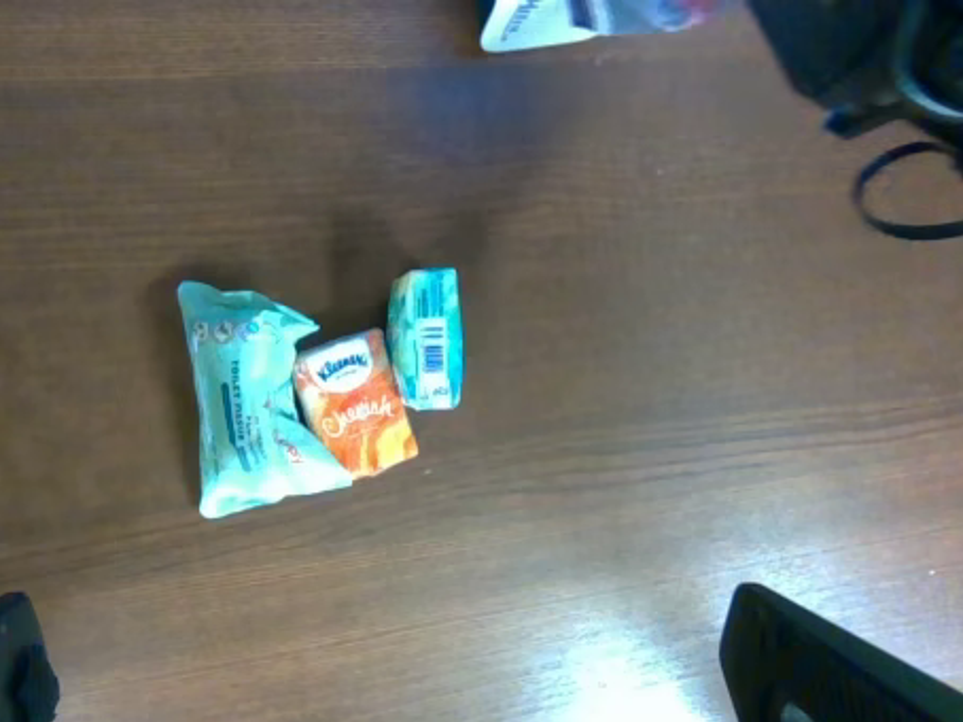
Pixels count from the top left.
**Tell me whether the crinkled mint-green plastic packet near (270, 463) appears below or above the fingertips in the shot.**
In the shot, the crinkled mint-green plastic packet near (270, 463) is above the fingertips.

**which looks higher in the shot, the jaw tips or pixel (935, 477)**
In the shot, pixel (935, 477) appears higher than the jaw tips.

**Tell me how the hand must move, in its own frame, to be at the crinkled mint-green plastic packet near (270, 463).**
Shift 6.1 centimetres to the left, 12.2 centimetres down and 23.1 centimetres forward.

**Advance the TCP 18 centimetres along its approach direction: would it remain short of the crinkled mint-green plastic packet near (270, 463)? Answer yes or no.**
yes

